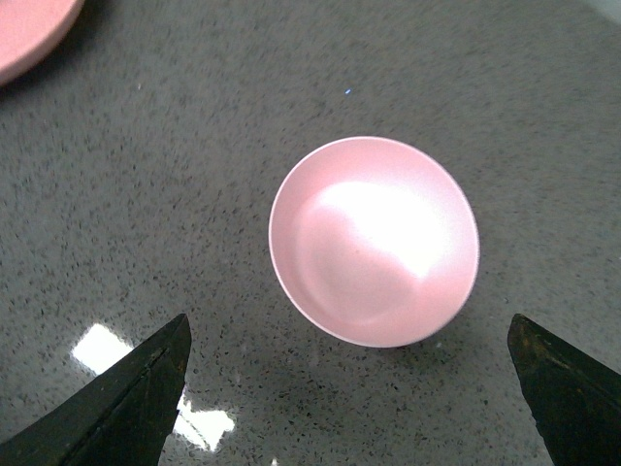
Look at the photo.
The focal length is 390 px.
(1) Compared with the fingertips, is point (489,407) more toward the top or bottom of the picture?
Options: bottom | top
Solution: bottom
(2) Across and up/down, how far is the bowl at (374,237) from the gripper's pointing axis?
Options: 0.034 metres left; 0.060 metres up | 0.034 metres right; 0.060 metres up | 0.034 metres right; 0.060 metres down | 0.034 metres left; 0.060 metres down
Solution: 0.034 metres right; 0.060 metres down
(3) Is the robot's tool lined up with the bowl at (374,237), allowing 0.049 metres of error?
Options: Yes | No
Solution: No
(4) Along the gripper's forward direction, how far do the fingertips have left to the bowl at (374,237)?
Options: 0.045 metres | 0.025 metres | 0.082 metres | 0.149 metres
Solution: 0.149 metres
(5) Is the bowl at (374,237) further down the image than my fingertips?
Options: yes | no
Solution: no
